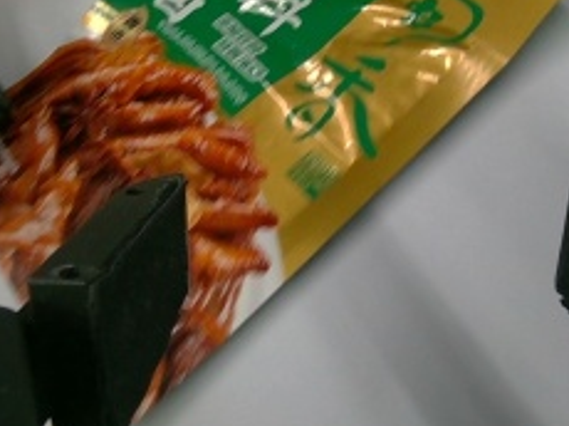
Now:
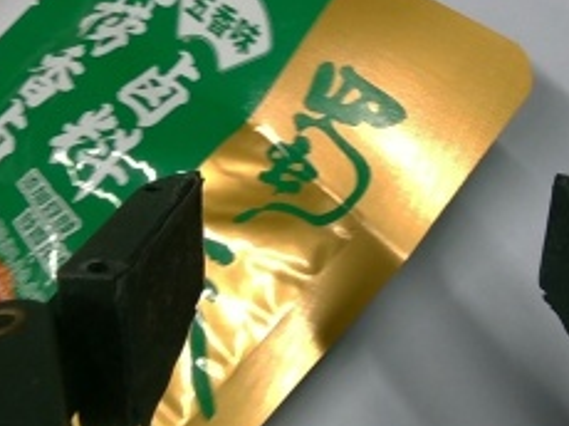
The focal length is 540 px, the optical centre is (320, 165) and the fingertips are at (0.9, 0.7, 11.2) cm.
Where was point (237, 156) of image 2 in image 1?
[383, 10]
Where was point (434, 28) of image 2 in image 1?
out of view
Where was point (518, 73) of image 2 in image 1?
out of view
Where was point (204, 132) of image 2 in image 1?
out of view
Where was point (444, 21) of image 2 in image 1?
out of view
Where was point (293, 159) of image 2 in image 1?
[425, 9]
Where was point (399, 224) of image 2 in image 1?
[504, 40]
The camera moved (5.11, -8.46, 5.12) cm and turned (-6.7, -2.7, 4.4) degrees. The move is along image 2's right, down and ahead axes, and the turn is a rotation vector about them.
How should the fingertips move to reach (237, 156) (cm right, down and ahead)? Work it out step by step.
Same point in image 1: (383, 10)
Lens distortion: small
Without the rotation = (383, 10) rotated by (6.7, 2.7, -4.4) degrees = (397, -68)
Disparity in y = -68 − 156 = -224 px
Pixels from centre = -68 − 165 = -233 px
Depth = (focal length × move down − pixels from centre × move ahead) / disparity = (540 × (-8.46) − (-233) × 5.12) / (-224) = (-4568.4 − (-1192.96)) / (-224) = -3375.44 / (-224) = 15.1 cm
Right of the camera = (x − centre x) × depth / focal length = (237 − 320) × 15.1 / 540 = -2.3 cm
Down from the camera = (y − centre y) × depth / focal length = (156 − 165) × 15.1 / 540 = -0.3 cm
From the fingertips = (right, down, depth) − fingertips = (-2.3, -0.3, 15.1) − (0.9, 0.7, 11.2) = (-3.2, -1.0, 3.9) cm
Between the fingers? no
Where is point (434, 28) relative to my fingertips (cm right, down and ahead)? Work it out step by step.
Same point in image 1: out of view, so can't triangulate
Estimated depth ≈ 14.1 cm
Right of the camera = (x − centre x) × depth / focal length = (434 − 320) × 14.1 / 540 = 3.0 cm
Down from the camera = (y − centre y) × depth / focal length = (28 − 165) × 14.1 / 540 = -3.6 cm
From the fingertips = (right, down, depth) − fingertips = (3.0, -3.6, 14.1) − (0.9, 0.7, 11.2) = (2.1, -4.3, 2.9) cm
Between the fingers? no
